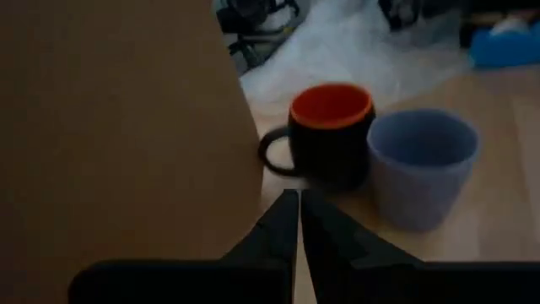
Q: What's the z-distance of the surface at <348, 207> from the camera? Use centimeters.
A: 31.0 cm
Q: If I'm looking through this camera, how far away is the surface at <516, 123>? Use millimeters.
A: 350 mm
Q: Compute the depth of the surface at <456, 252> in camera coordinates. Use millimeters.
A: 249 mm
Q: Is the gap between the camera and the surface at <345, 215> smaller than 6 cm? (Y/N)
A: N
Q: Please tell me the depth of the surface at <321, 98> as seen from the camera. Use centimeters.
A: 31.7 cm
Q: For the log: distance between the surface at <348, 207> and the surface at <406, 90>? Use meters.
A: 0.258 m
